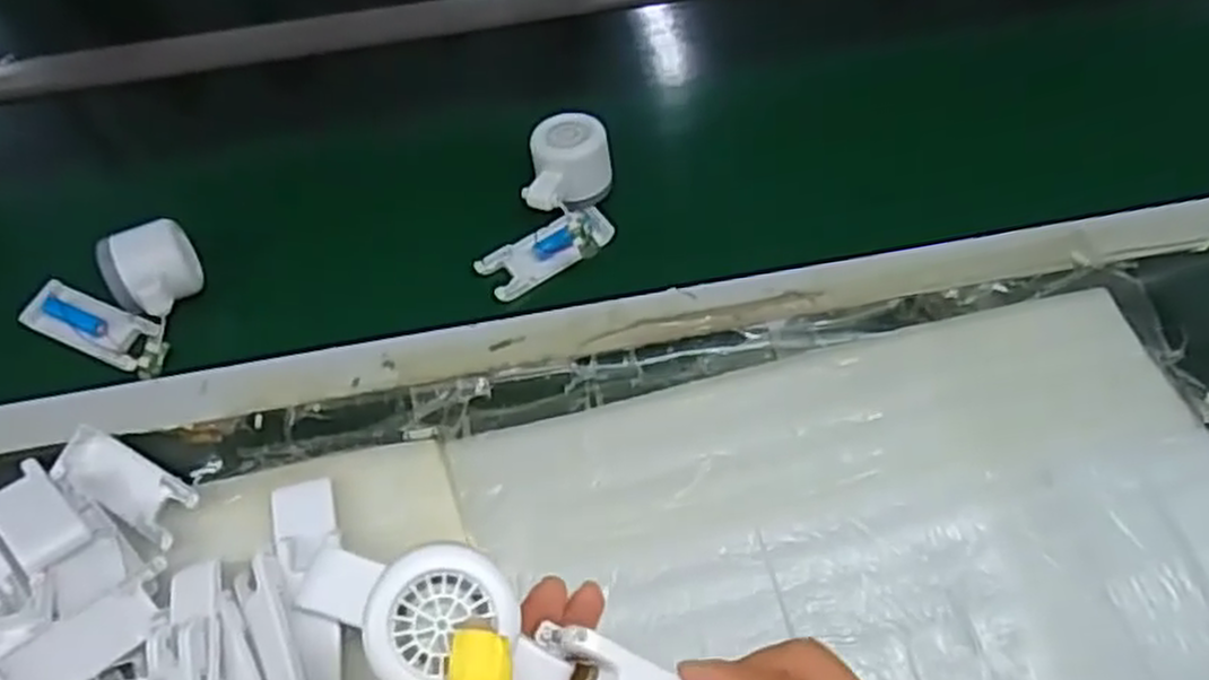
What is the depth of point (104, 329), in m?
0.611
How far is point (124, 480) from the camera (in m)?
0.565
